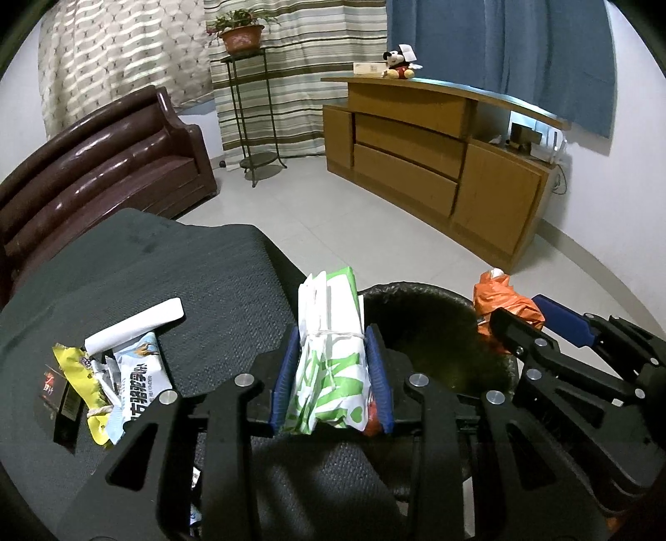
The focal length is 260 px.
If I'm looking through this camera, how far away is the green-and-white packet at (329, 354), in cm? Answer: 10.0 cm
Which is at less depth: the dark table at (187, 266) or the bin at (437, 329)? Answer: the dark table
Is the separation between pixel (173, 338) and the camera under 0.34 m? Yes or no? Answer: yes
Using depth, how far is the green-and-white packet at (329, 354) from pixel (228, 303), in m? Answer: 0.102 m
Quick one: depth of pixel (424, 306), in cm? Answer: 29.8 cm
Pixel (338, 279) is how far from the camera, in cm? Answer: 12.6 cm
